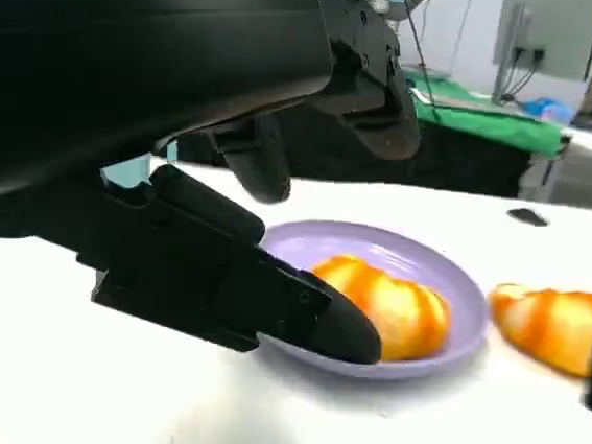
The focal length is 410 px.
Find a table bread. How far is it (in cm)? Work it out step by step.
Location: (559, 324)
Edges: (549, 367), (561, 290)
Size in pixels = √((561 - 549)² + (367 - 290)²) = 78 px
True size ≈ 5.6 cm
Distance = focal length · true size / size in pixels = 410 · 5.6 / 78 = 29.4 cm
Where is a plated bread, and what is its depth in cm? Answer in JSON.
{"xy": [387, 306], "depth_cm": 25.5}
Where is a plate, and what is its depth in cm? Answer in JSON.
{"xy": [355, 246], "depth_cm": 40.5}
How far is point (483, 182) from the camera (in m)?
0.96
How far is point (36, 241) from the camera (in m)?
0.33
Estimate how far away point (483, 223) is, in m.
0.55
